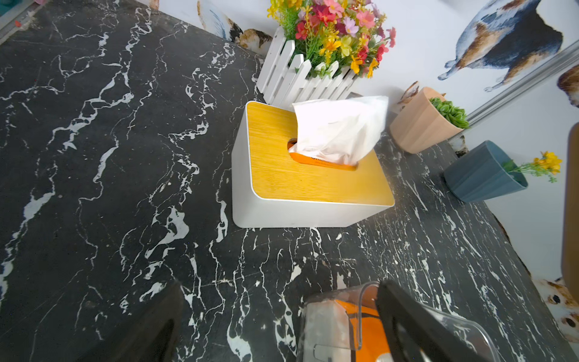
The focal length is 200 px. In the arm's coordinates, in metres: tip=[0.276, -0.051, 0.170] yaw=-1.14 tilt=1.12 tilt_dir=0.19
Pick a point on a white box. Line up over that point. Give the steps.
White box: at (282, 214)
Spot straight below the gripper: (218, 309)
Error right in the picture ≈ 0.051 m
Error up in the picture ≈ 0.089 m
Picture right, in the arm's axes = (cos(yaw), sin(yaw)) = (cos(-1.14), sin(-1.14)) = (0.418, -0.909)
Picture up, in the arm's axes = (-sin(yaw), cos(yaw)) = (0.909, 0.418)
Move = error right × picture right + error up × picture up = 0.051 × (0.418, -0.909) + 0.089 × (0.909, 0.418) = (0.102, -0.009) m
New position = tip + move = (0.276, -0.051) + (0.102, -0.009) = (0.378, -0.060) m
Distance to move = √(0.102² + (-0.009)²) = 0.102 m
Lined up before moving (within 0.02 m)? 0.102 ≥ 0.02, so no
